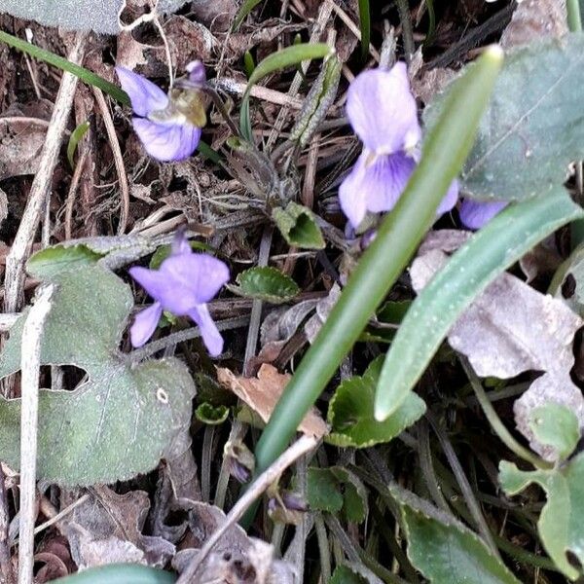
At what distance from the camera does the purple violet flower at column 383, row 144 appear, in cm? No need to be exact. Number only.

17

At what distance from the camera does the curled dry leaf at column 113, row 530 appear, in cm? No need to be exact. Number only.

20

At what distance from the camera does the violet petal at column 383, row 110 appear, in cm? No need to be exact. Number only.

17

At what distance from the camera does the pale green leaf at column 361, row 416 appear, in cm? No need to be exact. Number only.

18

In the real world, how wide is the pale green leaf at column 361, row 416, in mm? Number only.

14

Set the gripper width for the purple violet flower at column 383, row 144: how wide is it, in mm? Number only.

19

